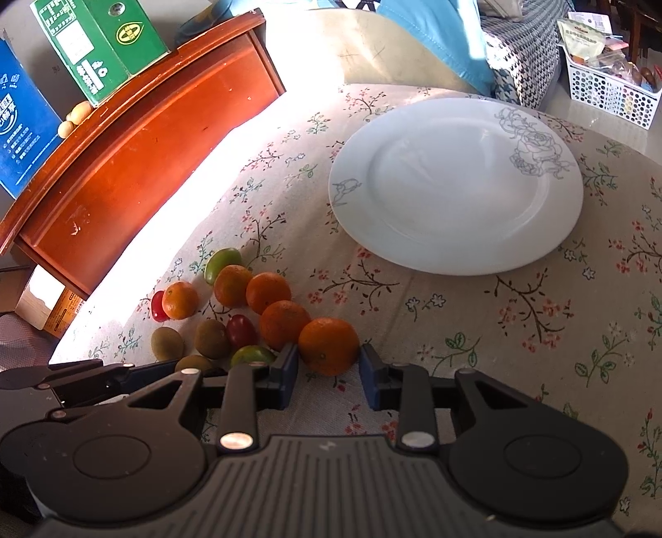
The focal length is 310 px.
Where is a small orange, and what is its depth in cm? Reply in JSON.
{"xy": [284, 320], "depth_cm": 17.5}
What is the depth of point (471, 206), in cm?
19.5
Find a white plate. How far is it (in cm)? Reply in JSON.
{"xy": [463, 186], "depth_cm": 20.7}
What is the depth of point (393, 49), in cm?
27.9
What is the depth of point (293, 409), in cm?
16.5
